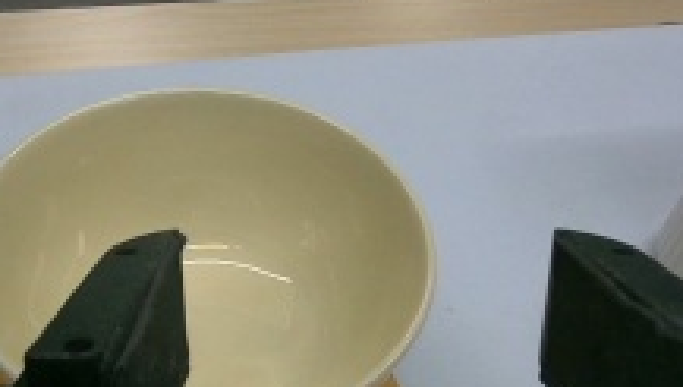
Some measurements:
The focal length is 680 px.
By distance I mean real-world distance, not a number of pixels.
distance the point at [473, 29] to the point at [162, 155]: 12 inches
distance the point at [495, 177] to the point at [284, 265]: 5 inches
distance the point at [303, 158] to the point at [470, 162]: 5 inches
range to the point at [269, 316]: 9 inches
